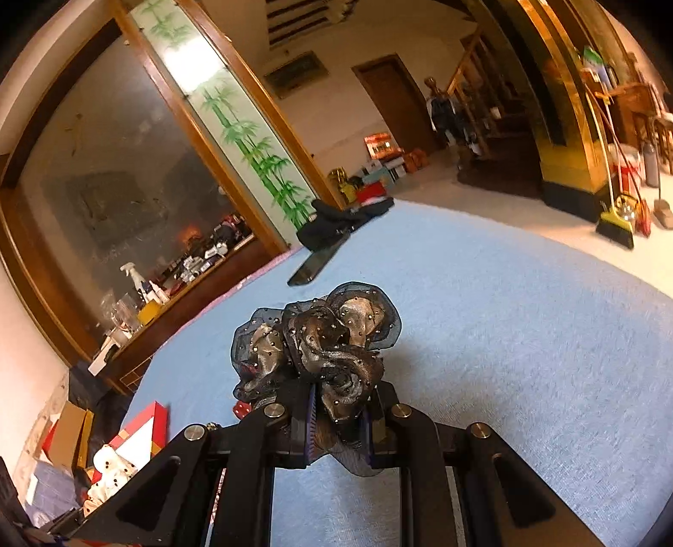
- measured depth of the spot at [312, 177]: 83.1 cm.
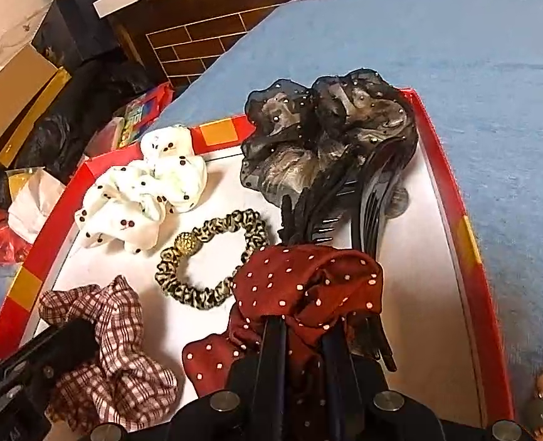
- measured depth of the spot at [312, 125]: 19.3 cm.
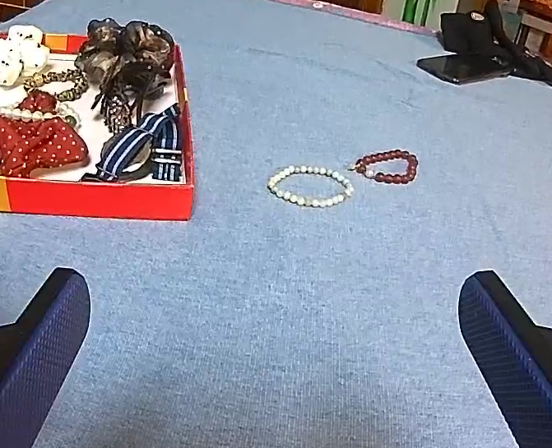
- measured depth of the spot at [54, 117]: 34.8 cm.
